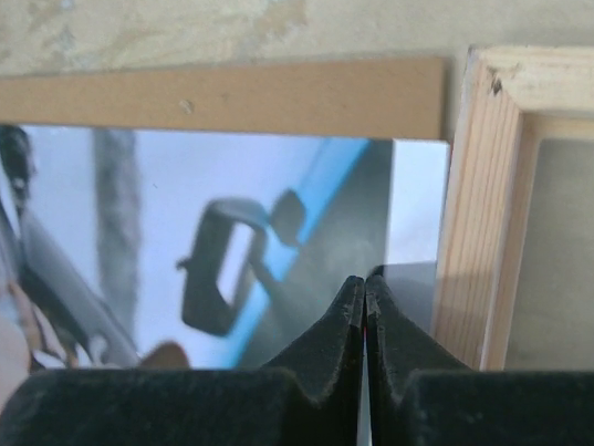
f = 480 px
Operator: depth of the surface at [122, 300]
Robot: 210 mm.
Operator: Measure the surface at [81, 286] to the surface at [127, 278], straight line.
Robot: 29 mm.
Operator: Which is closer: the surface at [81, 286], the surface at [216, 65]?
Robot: The surface at [216, 65].
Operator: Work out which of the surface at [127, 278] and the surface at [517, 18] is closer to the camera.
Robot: The surface at [517, 18].
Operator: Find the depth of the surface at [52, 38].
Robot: 227 mm.
